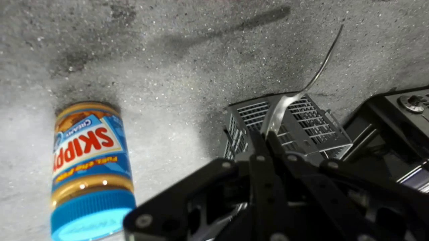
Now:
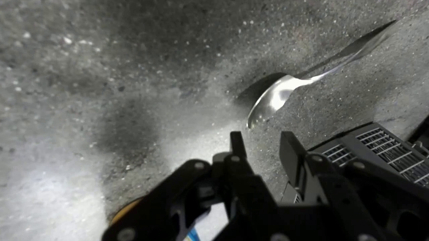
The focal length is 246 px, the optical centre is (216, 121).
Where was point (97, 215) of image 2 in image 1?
[45, 106]
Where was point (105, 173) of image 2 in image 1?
[51, 68]
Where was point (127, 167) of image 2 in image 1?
[70, 68]
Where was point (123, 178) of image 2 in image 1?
[67, 78]
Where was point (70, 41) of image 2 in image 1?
out of view
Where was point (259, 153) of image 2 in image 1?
[191, 91]
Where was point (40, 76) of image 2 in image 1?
out of view
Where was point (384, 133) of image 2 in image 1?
[308, 101]
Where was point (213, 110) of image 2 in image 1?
[143, 36]
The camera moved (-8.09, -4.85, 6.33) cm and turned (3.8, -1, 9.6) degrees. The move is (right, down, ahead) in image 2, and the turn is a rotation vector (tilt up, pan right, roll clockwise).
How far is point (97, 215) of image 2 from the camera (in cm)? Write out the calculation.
Match in image 1: (45, 106)
Lens distortion: small
With the camera's turn undone = (45, 106) rotated by (-3.8, 1, -9.6) degrees = (52, 150)
Parallax in y = 150 - 215 = -65 px
Pixels from centre = 150 - 121 = 29 px
Depth = (focal length * move down - pixels from centre * move ahead) / parallax = (246 * (-4.85) - 29 * 6.33) / (-65) = (-1193.1 - 183.57) / (-65) = -1376.67 / (-65) = 21.2 cm
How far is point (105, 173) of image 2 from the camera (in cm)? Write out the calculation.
Match in image 1: (51, 68)
Lens distortion: small
With the camera's turn undone = (51, 68) rotated by (-3.8, 1, -9.6) degrees = (53, 112)
Parallax in y = 112 - 173 = -61 px
Pixels from centre = 112 - 121 = -9 px
Depth = (focal length * move down - pixels from centre * move ahead) / parallax = (246 * (-4.85) - (-9) * 6.33) / (-61) = (-1193.1 - (-56.97)) / (-61) = -1136.13 / (-61) = 18.6 cm
